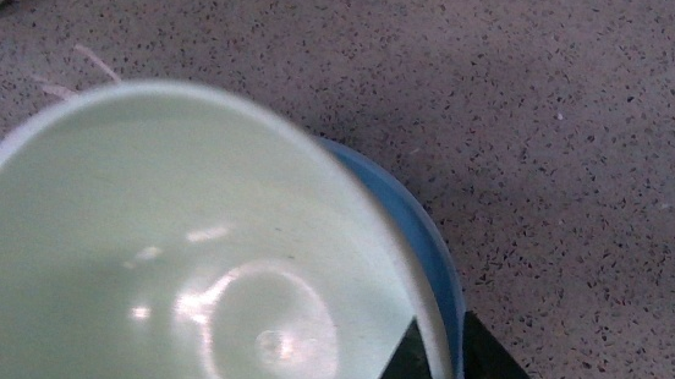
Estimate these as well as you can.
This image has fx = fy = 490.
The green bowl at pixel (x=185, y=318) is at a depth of 153 mm.
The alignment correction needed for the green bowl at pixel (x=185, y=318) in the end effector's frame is 73 mm to the left and 35 mm down.
